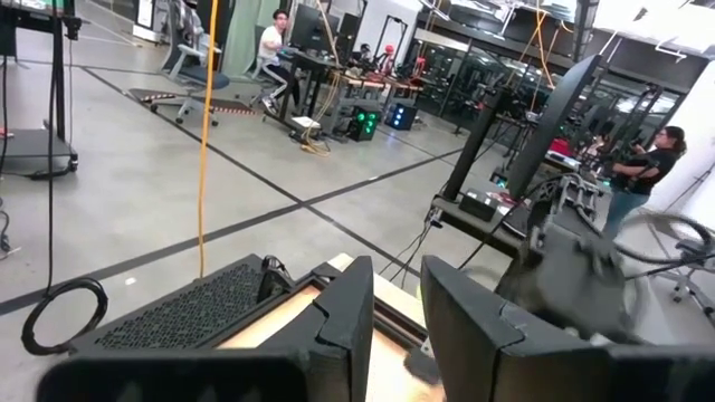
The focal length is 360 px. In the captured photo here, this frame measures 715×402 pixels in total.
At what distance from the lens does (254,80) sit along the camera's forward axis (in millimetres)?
6113

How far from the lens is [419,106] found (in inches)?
230.67

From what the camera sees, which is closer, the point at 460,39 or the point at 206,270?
the point at 206,270

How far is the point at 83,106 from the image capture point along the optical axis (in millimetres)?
3349

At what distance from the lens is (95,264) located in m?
1.787

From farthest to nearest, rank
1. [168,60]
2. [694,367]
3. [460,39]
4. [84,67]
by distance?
1. [460,39]
2. [84,67]
3. [168,60]
4. [694,367]

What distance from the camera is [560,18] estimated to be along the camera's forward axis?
15.166ft

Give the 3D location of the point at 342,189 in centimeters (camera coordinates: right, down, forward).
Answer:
(-18.0, -15.6, 365.0)

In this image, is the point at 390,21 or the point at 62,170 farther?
the point at 390,21

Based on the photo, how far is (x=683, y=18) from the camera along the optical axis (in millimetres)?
3938

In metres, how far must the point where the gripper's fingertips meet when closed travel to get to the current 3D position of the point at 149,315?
1.038

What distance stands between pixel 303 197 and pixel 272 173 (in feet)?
1.573

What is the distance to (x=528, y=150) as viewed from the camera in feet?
3.735

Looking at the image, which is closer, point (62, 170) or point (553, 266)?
point (553, 266)

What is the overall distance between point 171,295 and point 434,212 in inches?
33.72

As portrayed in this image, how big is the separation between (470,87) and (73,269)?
16.991 ft

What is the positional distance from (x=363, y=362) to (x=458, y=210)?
1166 mm

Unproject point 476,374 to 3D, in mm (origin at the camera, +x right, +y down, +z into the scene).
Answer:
(21, 31, 66)

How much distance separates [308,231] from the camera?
9.051 feet

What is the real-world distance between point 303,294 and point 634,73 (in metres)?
5.317

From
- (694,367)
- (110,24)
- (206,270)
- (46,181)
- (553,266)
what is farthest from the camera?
(110,24)

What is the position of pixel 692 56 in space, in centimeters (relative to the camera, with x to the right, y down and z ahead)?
(379.4, -169.9, 410.0)

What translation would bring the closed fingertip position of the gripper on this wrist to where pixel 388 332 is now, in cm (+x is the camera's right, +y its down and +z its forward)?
(4.9, 25.2, 65.8)

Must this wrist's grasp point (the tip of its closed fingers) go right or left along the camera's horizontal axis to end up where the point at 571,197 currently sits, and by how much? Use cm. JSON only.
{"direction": "right", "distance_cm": 25.0}

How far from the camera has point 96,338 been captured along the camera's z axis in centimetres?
84.2

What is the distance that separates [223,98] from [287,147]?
1.576 meters

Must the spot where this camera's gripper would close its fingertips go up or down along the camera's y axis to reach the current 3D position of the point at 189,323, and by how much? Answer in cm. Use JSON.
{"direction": "down", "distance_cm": 29.7}
